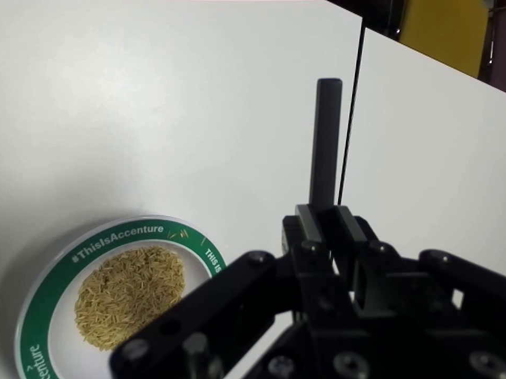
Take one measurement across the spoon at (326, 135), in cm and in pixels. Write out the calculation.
Physical span ≈ 5.5 cm
Endpoints: (321, 210), (330, 78)
Span in the image = √((330 - 321)² + (210 - 78)²) = 132 px
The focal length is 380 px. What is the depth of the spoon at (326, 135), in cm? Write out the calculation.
Distance from the camera = focal length × physical span / span in the image = 380 × 5.5 / 132 = 15.8 cm
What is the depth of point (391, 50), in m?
0.50
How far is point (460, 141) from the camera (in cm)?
64.0
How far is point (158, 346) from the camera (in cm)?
8.5
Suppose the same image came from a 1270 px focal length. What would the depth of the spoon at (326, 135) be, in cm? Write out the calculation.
Distance from the camera = focal length × physical span / span in the image = 1270 × 5.5 / 132 = 52.9 cm
